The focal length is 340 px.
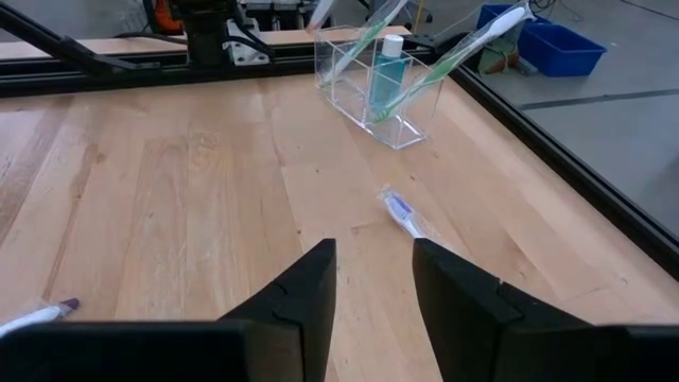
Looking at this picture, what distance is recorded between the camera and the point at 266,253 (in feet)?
0.937

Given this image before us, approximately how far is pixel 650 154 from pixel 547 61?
1.021 m

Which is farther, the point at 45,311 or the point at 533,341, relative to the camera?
the point at 45,311

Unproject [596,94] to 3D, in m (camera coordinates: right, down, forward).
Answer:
(1.817, -0.699, 2.425)

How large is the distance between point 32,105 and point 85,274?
0.302 metres

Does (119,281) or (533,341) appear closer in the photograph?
(533,341)

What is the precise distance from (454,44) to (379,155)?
0.305 m

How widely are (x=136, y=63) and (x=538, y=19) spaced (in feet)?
11.031

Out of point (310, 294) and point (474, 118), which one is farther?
point (474, 118)

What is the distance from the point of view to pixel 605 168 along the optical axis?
179.7cm

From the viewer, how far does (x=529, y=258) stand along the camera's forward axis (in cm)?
29.8

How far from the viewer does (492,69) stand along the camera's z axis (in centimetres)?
257.9

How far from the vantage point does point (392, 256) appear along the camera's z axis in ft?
0.956

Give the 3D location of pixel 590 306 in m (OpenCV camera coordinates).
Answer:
(0.195, 0.089, 0.267)

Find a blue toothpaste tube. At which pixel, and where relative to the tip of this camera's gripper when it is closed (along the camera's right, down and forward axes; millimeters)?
[389, 57], offset (46, -178, 296)

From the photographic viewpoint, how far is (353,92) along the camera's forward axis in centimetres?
47.4

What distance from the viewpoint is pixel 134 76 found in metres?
0.460

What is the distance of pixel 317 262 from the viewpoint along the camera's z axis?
8.6cm
